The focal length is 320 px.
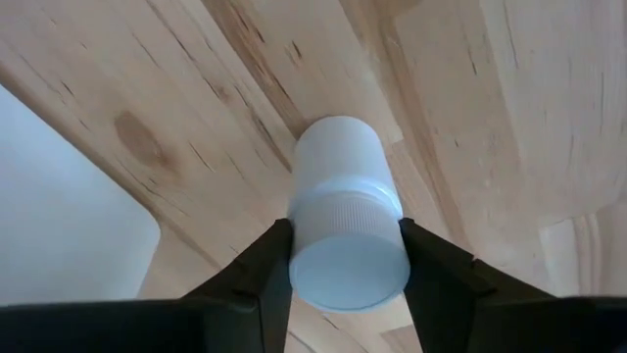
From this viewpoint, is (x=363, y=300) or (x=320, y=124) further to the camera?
(x=320, y=124)

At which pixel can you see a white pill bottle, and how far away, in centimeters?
[345, 230], 8.7 centimeters

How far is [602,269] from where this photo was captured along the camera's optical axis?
19.3cm

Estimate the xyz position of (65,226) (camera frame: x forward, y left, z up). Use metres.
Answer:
(0.128, 0.103, -0.020)

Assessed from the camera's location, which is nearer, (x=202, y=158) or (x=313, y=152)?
(x=313, y=152)

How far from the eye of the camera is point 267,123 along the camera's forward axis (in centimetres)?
14.4

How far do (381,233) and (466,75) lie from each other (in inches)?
3.29

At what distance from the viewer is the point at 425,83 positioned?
0.132 metres

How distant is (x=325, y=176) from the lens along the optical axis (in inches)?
4.08

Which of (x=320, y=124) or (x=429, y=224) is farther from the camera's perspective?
(x=429, y=224)

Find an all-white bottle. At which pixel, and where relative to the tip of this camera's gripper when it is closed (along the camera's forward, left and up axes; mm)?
(342,211), offset (-17, 3, 9)

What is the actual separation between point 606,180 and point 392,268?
0.142m

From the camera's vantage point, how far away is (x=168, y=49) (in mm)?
126

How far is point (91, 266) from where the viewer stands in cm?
13.1

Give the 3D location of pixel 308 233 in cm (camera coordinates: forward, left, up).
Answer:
(9.1, 0.3, -1.6)

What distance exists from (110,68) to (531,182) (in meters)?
0.202

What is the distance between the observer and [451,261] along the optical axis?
0.073 m

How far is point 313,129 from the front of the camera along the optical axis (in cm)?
13.8

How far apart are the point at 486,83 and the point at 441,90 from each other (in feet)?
0.060
